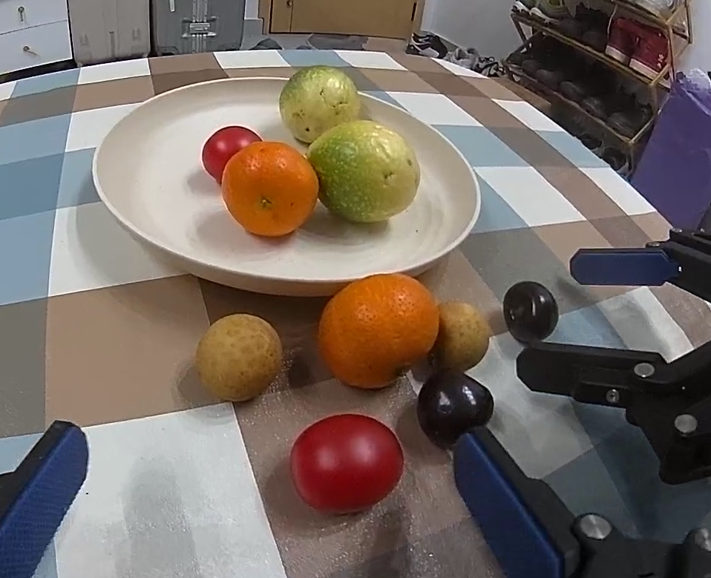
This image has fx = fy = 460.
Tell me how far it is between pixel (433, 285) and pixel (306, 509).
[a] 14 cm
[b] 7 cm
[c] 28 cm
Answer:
[a]
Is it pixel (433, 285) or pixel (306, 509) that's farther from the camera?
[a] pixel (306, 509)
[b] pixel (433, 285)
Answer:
[b]
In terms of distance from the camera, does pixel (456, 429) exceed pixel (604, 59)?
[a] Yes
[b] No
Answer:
[b]
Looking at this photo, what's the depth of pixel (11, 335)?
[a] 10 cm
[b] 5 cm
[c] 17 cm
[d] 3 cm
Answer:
[c]
